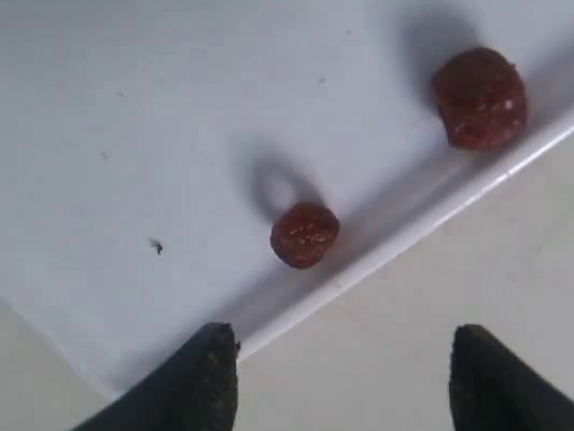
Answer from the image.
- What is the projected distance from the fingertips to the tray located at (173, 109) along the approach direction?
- 8.1 cm
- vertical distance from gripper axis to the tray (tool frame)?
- Up by 4.2 cm
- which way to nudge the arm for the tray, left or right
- Left
